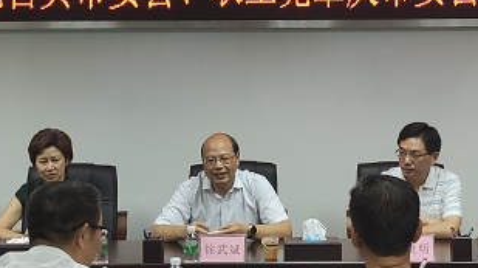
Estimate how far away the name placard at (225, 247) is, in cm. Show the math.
Opposite edges: (199, 248), (246, 248)
Real span ≈ 21.2 cm
Span in the image = 246 - 199 = 47 px
Focal length ≈ 930 px
Depth = focal length · real span / span in the image = 930 · 21.2 / 47 = 419.5 cm
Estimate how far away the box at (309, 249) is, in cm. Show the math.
Opposite edges: (283, 252), (342, 250)
Real span ≈ 25.1 cm
Span in the image = √((342 - 283)² + (252 - 250)²) = 59 px
Depth = focal length · real span / span in the image = 930 · 25.1 / 59 = 395.6 cm
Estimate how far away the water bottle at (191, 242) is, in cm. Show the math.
Opposite edges: (190, 224), (190, 261)
Real span ≈ 16.4 cm
Span in the image = 261 - 224 = 37 px
Depth = focal length · real span / span in the image = 930 · 16.4 / 37 = 412.2 cm
